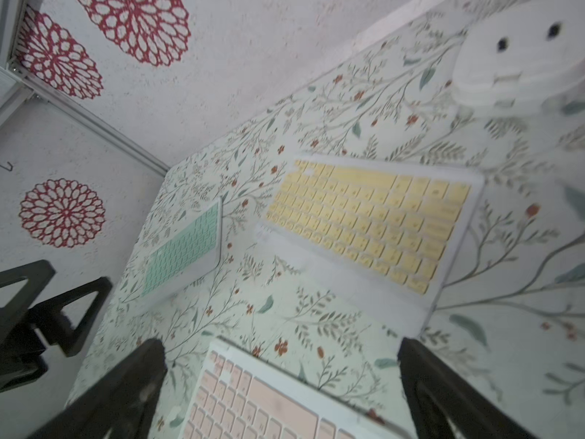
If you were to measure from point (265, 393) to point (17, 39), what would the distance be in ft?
2.69

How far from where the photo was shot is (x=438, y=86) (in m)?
0.29

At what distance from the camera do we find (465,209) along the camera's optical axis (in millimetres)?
219

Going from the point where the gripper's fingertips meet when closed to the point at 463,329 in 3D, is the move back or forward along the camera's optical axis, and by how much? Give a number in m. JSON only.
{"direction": "forward", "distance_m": 0.090}

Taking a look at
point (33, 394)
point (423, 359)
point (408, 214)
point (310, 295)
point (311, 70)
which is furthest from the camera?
point (33, 394)

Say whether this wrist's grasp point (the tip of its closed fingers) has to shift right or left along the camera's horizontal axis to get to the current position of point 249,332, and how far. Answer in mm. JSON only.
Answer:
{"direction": "left", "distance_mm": 50}

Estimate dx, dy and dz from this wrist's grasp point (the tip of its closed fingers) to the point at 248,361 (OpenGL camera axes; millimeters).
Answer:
(-48, -102, -184)

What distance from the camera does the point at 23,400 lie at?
51.7cm

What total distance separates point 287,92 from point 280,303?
0.42 metres

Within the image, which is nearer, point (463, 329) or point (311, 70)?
point (463, 329)

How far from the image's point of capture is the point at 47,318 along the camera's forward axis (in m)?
0.25

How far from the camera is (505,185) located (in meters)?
0.21

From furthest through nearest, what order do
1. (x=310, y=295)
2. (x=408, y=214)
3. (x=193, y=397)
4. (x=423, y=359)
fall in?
(x=193, y=397), (x=310, y=295), (x=408, y=214), (x=423, y=359)

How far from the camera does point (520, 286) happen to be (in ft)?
0.58

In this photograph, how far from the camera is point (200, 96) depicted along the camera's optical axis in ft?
1.91

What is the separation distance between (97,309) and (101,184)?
57.1 centimetres

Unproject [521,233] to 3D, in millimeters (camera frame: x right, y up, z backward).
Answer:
(170, -10, -190)

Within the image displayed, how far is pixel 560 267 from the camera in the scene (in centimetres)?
17.1

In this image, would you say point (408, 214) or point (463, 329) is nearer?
point (463, 329)

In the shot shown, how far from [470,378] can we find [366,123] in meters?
0.28

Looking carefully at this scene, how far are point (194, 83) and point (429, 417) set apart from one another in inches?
25.62

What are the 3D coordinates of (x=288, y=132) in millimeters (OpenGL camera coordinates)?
(-8, 148, -446)

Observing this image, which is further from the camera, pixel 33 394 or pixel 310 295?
pixel 33 394

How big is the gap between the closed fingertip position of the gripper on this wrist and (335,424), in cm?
15.8

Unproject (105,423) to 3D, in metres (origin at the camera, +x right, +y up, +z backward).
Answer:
(-0.050, -0.051, -0.064)

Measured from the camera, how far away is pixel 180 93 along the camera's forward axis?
1.903 ft

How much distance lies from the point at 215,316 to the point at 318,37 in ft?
1.58
